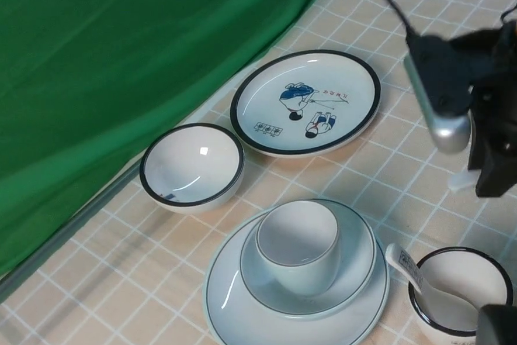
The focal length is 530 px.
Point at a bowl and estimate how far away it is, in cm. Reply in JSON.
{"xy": [193, 158], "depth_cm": 60.2}
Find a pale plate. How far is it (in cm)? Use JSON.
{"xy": [305, 105], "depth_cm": 67.4}
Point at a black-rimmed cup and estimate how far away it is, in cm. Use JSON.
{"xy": [458, 267], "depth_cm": 44.3}
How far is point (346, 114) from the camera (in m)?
0.652
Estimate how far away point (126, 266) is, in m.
0.567
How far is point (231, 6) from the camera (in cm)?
70.3
